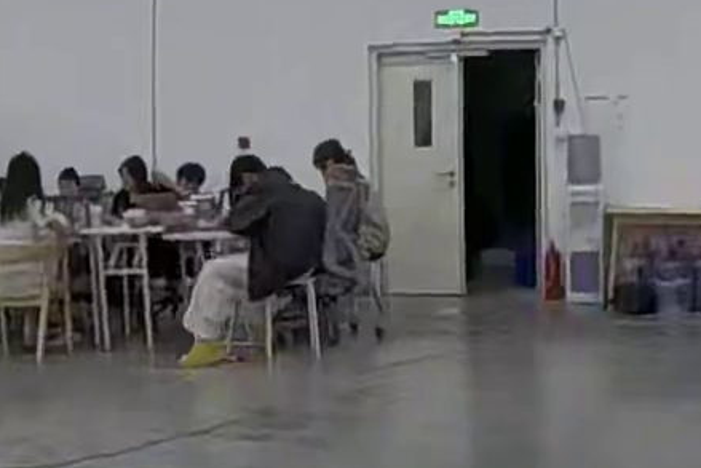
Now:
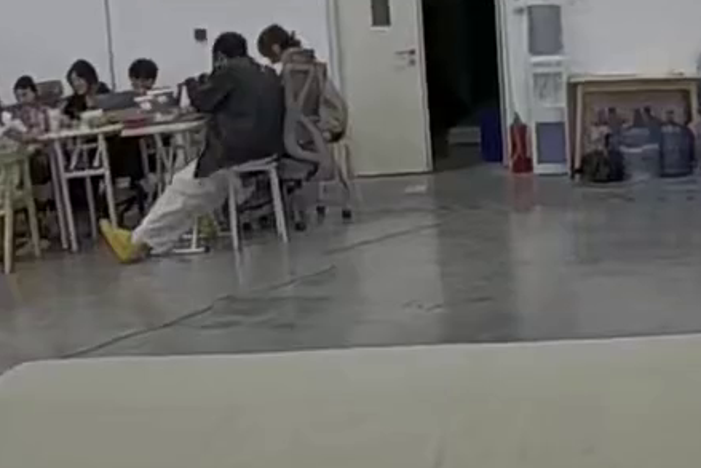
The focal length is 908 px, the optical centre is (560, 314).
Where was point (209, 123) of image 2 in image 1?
[250, 239]
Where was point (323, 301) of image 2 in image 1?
[355, 419]
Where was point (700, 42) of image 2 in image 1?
out of view
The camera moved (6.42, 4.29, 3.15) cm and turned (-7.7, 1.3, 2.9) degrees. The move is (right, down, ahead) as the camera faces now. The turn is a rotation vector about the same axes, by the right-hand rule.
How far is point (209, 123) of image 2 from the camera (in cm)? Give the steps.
Same point in image 1: (250, 239)
Lens distortion: too large to triangulate
Estimated depth ≈ 473.0 cm
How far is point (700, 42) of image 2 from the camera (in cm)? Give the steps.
Same point in image 1: out of view, so can't triangulate
Estimated depth ≈ 697.9 cm
